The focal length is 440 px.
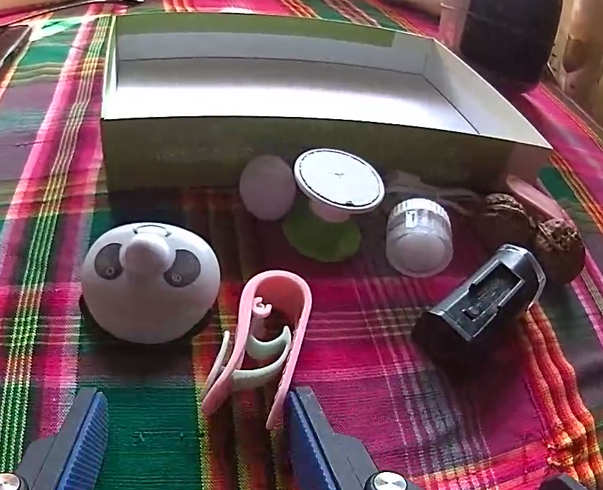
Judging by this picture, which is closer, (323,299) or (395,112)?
(323,299)

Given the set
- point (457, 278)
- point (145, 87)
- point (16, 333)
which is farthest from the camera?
point (145, 87)

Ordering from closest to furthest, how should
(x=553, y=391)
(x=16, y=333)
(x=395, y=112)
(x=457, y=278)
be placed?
(x=16, y=333) < (x=553, y=391) < (x=457, y=278) < (x=395, y=112)

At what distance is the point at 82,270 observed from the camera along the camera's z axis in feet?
0.43

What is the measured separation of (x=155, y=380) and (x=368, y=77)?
0.863ft

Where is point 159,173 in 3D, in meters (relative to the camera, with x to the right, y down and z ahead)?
(-0.057, -0.030, 0.173)

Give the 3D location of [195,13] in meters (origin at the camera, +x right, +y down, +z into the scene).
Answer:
(-0.061, -0.153, 0.256)

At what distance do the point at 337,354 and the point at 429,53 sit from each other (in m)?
0.28

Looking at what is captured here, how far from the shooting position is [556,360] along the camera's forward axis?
0.17 meters

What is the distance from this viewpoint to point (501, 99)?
261 millimetres

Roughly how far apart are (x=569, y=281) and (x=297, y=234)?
14.0 cm

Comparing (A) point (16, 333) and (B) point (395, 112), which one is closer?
(A) point (16, 333)

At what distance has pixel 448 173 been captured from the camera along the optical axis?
21.5 centimetres

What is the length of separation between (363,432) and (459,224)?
0.12m

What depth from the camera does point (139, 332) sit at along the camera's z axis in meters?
0.13

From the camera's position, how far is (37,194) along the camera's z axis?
0.17m

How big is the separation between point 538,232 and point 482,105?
0.12 metres

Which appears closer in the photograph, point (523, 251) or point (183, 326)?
point (183, 326)

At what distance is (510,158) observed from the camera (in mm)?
220

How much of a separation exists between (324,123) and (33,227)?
0.411 feet

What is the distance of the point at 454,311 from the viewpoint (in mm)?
144

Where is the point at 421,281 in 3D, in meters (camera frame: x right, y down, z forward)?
(0.050, 0.014, 0.177)

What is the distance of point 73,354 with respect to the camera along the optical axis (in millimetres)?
121
